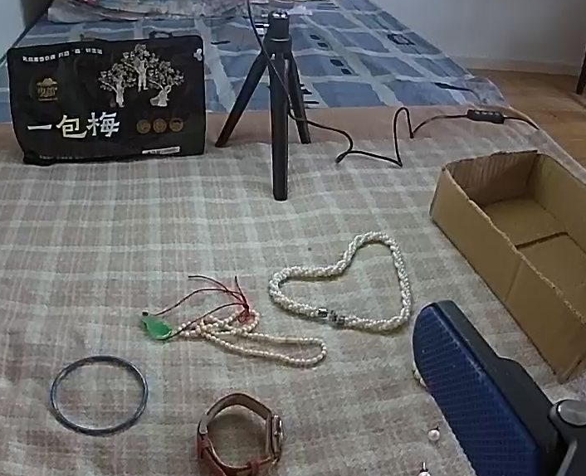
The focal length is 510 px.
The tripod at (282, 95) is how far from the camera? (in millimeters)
557 mm
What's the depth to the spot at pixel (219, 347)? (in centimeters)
40.0 cm
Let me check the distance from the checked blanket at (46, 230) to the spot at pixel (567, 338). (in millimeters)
495 mm
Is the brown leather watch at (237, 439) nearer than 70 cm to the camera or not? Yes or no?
yes
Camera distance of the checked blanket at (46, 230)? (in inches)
18.7 in
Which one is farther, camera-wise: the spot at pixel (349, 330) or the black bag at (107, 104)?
the black bag at (107, 104)
